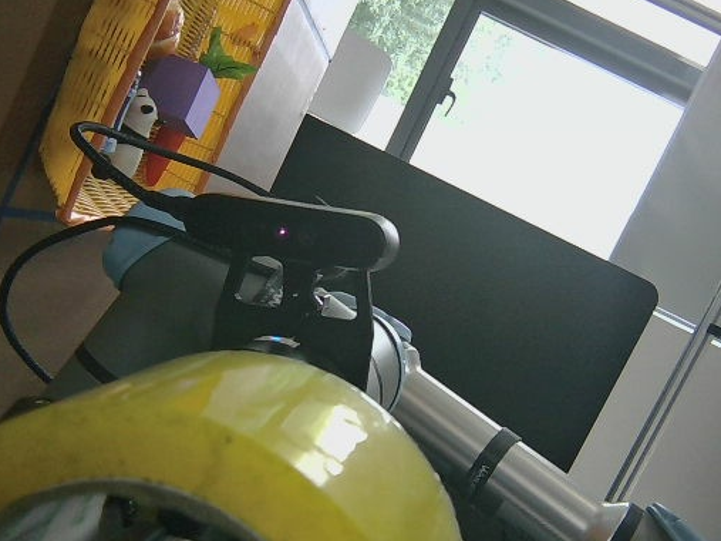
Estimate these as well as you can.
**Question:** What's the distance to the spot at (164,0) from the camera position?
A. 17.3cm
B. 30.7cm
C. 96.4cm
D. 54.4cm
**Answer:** D

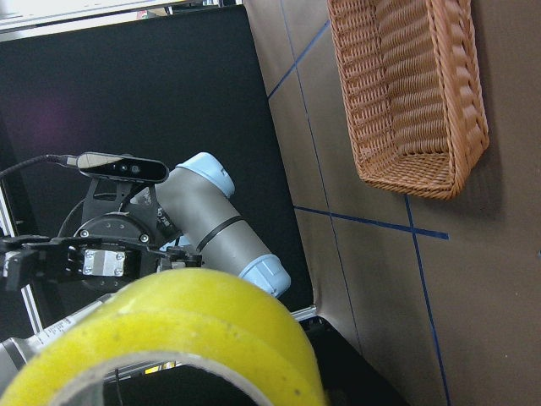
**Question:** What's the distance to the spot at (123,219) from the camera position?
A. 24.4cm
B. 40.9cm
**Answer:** B

